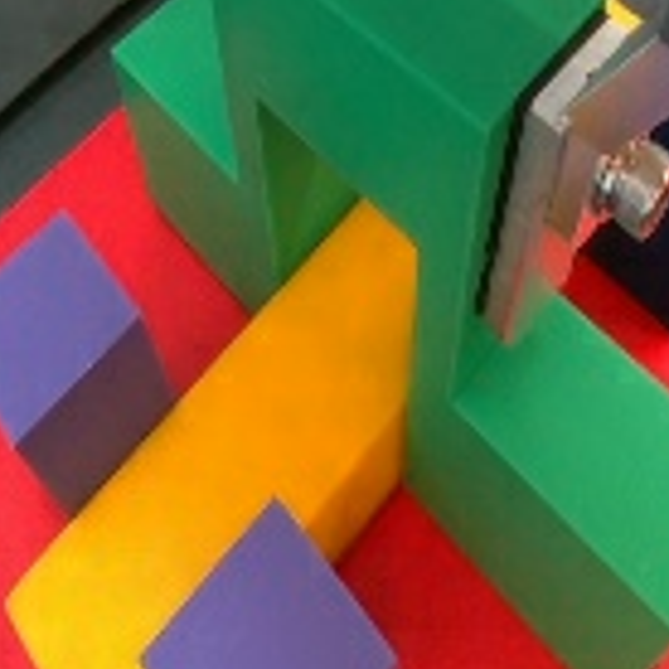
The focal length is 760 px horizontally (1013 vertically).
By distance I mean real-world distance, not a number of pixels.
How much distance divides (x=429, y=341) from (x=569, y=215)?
3.9cm

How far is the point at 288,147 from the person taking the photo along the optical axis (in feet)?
0.552

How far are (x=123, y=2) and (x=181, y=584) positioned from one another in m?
0.261

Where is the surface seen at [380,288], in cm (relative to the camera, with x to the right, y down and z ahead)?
(1.1, -0.8, 17.8)

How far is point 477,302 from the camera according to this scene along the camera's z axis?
0.137 m

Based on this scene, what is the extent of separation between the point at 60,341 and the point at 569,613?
0.110 meters

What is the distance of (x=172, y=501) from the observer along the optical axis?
161 millimetres

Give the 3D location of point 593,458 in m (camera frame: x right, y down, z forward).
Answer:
(0.050, 0.018, 0.147)

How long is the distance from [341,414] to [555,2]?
0.078 meters

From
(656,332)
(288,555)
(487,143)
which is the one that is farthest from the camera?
(656,332)

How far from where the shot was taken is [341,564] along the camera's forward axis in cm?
18.3

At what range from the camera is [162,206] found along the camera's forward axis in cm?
22.6

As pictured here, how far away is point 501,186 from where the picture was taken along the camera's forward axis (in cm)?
12.0

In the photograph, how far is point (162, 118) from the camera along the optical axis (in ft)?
0.638

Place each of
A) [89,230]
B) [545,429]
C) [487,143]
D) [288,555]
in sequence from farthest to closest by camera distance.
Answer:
[89,230], [545,429], [288,555], [487,143]

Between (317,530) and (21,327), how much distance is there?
0.222 feet

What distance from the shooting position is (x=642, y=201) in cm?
11.1

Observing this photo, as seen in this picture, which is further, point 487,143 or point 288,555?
point 288,555

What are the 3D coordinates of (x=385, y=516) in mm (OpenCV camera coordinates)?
(12, 33, 186)

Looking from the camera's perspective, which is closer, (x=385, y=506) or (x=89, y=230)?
(x=385, y=506)

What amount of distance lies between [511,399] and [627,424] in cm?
2.3

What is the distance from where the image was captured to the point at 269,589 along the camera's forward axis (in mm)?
124

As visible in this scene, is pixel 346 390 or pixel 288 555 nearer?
pixel 288 555
